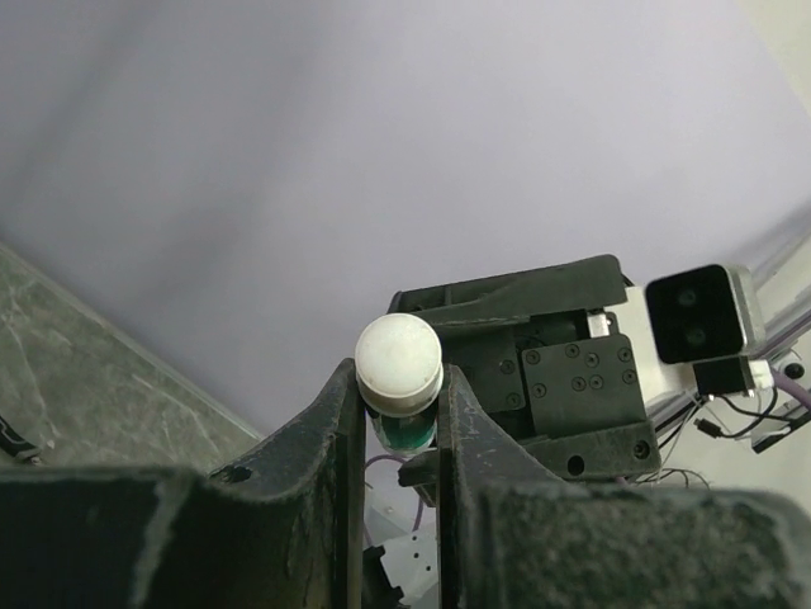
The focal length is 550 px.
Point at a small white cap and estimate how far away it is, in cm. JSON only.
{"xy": [397, 354], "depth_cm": 11.0}
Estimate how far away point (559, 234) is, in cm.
78.2
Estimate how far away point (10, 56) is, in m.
0.671
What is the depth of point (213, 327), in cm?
81.5
